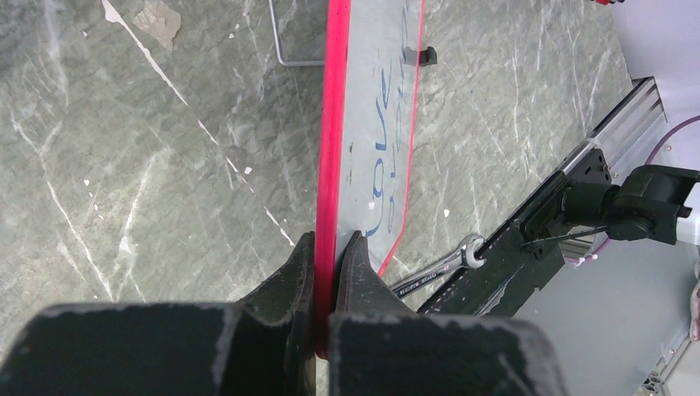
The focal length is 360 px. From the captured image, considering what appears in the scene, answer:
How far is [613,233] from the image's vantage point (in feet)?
1.461

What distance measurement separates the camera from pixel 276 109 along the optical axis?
1.120ft

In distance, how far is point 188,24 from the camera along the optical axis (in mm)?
303

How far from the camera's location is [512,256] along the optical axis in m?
0.494

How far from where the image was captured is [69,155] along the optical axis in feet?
0.908

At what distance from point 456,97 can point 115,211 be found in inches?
14.83

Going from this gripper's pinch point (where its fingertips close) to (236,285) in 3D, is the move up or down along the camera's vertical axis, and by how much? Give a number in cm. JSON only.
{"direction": "down", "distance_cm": 6.4}

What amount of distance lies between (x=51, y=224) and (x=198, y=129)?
0.135 meters

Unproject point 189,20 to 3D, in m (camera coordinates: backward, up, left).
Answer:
(-0.302, 0.154, 0.137)

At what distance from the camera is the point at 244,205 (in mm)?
337

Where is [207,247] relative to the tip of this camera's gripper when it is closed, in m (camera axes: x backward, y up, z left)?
(-0.178, -0.026, 0.124)

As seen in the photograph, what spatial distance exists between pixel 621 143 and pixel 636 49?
0.501ft

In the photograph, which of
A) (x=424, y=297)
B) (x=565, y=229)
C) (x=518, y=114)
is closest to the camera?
(x=424, y=297)

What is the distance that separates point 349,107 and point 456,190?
1.179ft

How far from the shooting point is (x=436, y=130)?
0.424 m

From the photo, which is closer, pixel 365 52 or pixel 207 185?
pixel 365 52

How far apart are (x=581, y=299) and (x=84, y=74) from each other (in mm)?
707

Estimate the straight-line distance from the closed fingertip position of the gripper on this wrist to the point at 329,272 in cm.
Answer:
4.7

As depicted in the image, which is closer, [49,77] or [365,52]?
[365,52]

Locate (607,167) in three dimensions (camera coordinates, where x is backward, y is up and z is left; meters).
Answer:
(-0.561, 0.053, -0.412)

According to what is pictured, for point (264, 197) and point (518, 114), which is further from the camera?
point (518, 114)

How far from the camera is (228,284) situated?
338mm

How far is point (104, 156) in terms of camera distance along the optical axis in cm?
28.6

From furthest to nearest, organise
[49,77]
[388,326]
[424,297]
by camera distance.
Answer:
[424,297], [49,77], [388,326]

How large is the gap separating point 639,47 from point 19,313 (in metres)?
0.854

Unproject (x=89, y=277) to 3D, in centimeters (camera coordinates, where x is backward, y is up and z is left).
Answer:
(-29.0, -6.4, 21.3)

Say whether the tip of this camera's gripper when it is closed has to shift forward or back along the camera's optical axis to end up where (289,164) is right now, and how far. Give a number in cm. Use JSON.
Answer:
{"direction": "forward", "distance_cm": 20.2}
